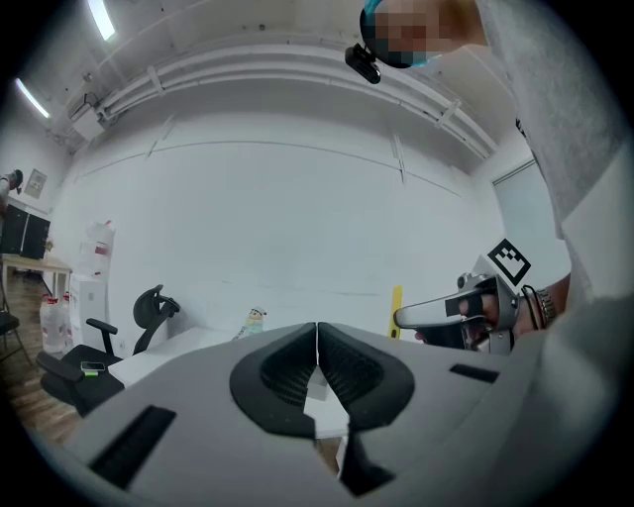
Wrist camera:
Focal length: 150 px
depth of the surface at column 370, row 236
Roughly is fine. Looks like 1.00 metres.
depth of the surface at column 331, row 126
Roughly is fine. Looks like 1.16 metres.
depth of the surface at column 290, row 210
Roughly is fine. Looks like 0.94 metres.
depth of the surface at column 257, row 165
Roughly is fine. Looks like 0.97 metres.
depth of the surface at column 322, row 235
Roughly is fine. Looks like 0.94 metres.
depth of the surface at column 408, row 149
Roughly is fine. Looks like 1.27 metres.
